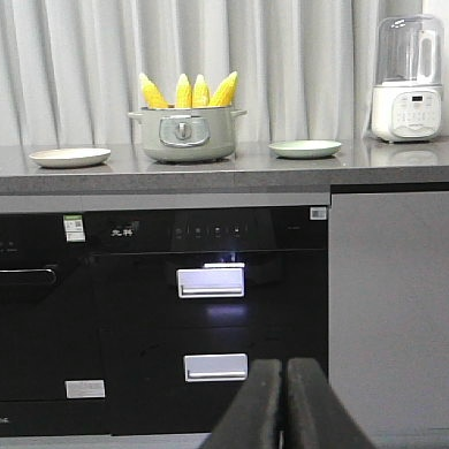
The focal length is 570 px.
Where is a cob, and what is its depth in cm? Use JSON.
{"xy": [222, 97], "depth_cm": 146.9}
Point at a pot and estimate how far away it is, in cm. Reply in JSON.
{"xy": [199, 132], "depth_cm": 139.2}
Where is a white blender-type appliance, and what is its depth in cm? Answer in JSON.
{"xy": [406, 91], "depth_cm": 167.2}
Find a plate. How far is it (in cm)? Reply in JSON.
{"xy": [67, 158], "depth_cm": 139.6}
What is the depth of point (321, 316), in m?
1.450
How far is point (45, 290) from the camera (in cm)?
141.8
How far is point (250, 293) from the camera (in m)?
1.430
